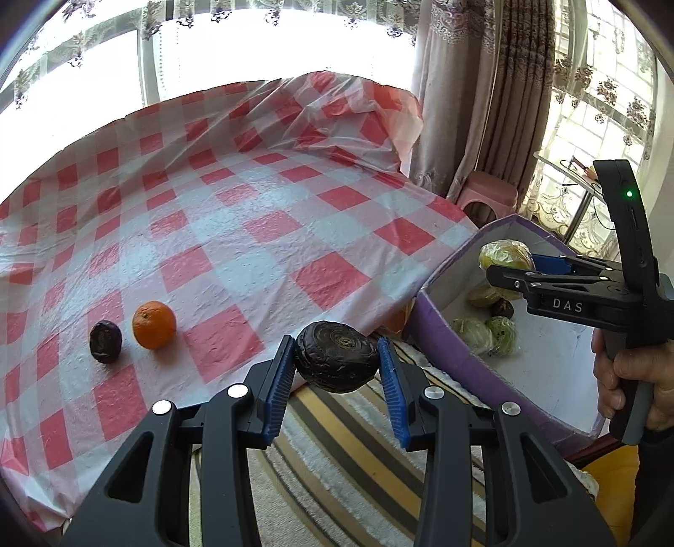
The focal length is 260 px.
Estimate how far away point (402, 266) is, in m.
0.26
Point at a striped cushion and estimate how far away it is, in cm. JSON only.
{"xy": [337, 446], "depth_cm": 12.8}
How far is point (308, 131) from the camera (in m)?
0.47
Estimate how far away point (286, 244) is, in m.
0.28
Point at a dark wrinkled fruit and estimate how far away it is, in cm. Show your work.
Pixel: (335, 356)
Opposite edges: (296, 338), (374, 377)
Size in the image = √((374 − 296)² + (377 − 338)²) = 87 px
Physical size ≈ 3.9 cm
Distance = focal length × physical size ÷ size in the image = 260 × 3.9 ÷ 87 = 11.7 cm
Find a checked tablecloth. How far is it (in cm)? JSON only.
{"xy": [253, 236], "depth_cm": 28.4}
